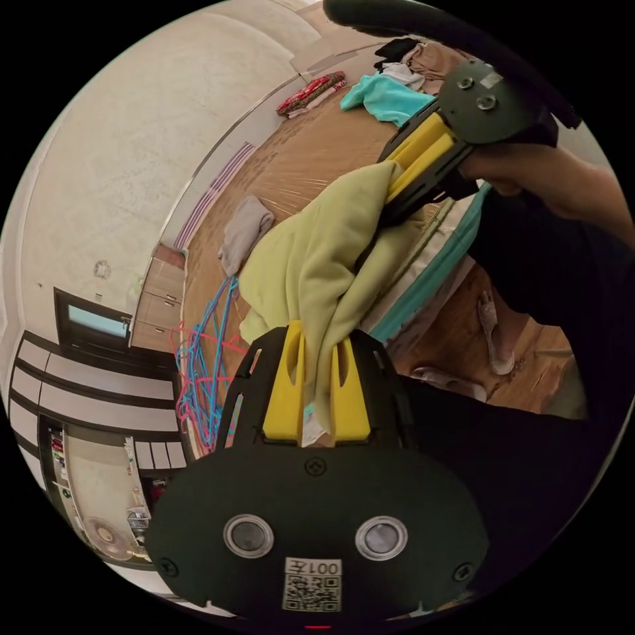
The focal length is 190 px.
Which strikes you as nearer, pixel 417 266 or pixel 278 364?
pixel 278 364

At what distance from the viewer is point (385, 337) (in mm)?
259

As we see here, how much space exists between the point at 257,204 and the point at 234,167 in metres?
1.41

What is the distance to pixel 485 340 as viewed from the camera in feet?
1.72

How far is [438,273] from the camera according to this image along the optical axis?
0.22 metres

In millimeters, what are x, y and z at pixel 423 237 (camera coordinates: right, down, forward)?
(137, -114, 212)

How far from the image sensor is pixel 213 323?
21.64 inches

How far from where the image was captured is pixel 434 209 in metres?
0.20

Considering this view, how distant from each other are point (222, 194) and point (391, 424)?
196.9 centimetres

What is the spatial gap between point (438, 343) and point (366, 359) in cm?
69.8

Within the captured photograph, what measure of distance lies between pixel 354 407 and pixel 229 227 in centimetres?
78.3

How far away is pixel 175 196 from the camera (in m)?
1.20

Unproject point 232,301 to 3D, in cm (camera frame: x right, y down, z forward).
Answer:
(-25.4, -6.1, 49.7)

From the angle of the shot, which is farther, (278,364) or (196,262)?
(196,262)

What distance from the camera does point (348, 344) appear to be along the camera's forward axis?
0.10 meters

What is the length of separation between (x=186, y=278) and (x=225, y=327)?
106.7cm

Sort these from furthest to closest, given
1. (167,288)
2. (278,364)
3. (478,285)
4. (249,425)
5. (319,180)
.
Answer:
(167,288) → (478,285) → (319,180) → (278,364) → (249,425)

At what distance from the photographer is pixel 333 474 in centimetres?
4.4

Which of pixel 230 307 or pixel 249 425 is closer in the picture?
pixel 249 425

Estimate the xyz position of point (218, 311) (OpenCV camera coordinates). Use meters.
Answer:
(-0.330, -0.035, 0.548)

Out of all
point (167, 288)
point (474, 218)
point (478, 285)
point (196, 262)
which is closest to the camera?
point (474, 218)

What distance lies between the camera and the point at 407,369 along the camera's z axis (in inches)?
27.36

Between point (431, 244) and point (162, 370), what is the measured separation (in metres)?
3.46
